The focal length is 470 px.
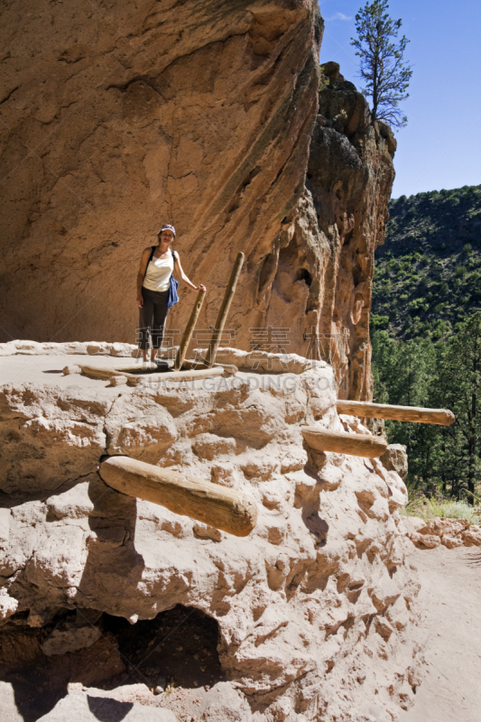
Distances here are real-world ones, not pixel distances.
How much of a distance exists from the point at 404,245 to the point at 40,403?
3755 cm

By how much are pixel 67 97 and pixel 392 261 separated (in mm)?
32911

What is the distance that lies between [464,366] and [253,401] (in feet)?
44.2

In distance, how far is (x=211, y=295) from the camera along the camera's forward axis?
719 centimetres

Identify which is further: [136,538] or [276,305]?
[276,305]

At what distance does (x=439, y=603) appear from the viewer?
4.08m

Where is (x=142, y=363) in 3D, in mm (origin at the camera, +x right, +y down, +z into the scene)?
(-712, 16, 3383)

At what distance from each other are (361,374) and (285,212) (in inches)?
293

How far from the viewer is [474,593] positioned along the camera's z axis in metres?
4.43

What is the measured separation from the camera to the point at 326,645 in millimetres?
2479

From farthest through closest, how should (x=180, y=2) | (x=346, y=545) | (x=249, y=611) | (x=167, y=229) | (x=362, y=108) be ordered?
(x=362, y=108) → (x=180, y=2) → (x=167, y=229) → (x=346, y=545) → (x=249, y=611)

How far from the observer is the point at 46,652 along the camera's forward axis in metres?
1.88

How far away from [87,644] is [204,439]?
40.5 inches

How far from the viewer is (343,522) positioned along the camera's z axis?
2.94 metres

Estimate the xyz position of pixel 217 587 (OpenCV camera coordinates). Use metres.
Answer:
(-0.11, 1.04, 2.13)

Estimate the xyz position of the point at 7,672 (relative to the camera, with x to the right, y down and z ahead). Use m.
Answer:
(-0.92, 1.24, 1.85)

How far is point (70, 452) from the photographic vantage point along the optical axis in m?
2.07

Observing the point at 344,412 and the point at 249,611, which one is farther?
the point at 344,412

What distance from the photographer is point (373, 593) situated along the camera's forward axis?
303cm

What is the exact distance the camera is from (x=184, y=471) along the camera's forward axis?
2.36 metres

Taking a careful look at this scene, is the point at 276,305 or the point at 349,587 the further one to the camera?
the point at 276,305

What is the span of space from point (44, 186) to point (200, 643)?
4728mm

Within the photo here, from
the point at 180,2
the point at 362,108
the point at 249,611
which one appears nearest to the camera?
the point at 249,611
